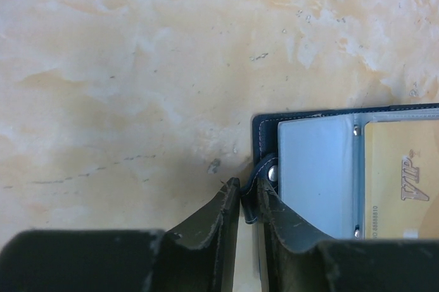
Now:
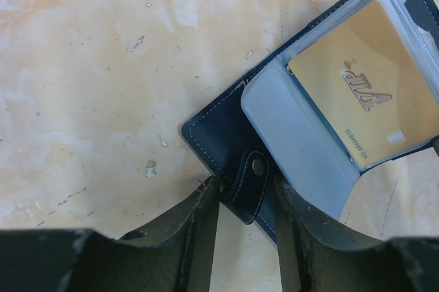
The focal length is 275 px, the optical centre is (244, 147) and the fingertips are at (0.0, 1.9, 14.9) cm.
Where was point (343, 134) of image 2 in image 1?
[369, 208]
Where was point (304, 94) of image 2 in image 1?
[356, 155]
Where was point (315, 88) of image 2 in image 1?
[374, 156]
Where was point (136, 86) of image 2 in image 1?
[240, 90]
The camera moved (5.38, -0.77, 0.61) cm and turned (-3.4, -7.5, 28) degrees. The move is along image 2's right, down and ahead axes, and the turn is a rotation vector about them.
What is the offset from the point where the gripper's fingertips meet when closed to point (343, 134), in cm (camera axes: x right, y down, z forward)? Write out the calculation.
Match in image 1: (369, 208)
Lens distortion: small
Without the rotation = (369, 208) rotated by (3.4, 7.5, -28) degrees = (425, 116)
Shift in x = 425 − 343 = 82 px
Pixels from centre = 425 − 244 = 181 px
Depth = (focal length × move right − pixels from centre × move ahead) ÷ shift = (275 × 5.38 − 181 × 0.61) ÷ 82 = (1479.5 − 110.41) ÷ 82 = 1369.09 ÷ 82 = 16.7 cm
Right of the camera = (x − centre x) × depth ÷ focal length = (343 − 244) × 16.7 ÷ 275 = 6.0 cm
Down from the camera = (y − centre y) × depth ÷ focal length = (134 − 147) × 16.7 ÷ 275 = -0.8 cm
From the fingertips = (right, down, depth) − fingertips = (6.0, -0.8, 16.7) − (0.0, 1.9, 14.9) = (6.0, -2.7, 1.8) cm
Between the fingers? no
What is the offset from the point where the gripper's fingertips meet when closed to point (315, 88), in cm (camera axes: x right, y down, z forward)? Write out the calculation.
Match in image 1: (374, 156)
Lens distortion: small
Without the rotation = (374, 156) rotated by (3.4, 7.5, -28) degrees = (405, 64)
Shift in x = 405 − 315 = 90 px
Pixels from centre = 405 − 244 = 161 px
Depth = (focal length × move right − pixels from centre × move ahead) ÷ shift = (275 × 5.38 − 161 × 0.61) ÷ 90 = (1479.5 − 98.21) ÷ 90 = 1381.29 ÷ 90 = 15.3 cm
Right of the camera = (x − centre x) × depth ÷ focal length = (315 − 244) × 15.3 ÷ 275 = 4.0 cm
Down from the camera = (y − centre y) × depth ÷ focal length = (88 − 147) × 15.3 ÷ 275 = -3.3 cm
From the fingertips = (right, down, depth) − fingertips = (4.0, -3.3, 15.3) − (0.0, 1.9, 14.9) = (4.0, -5.2, 0.4) cm
Between the fingers? no
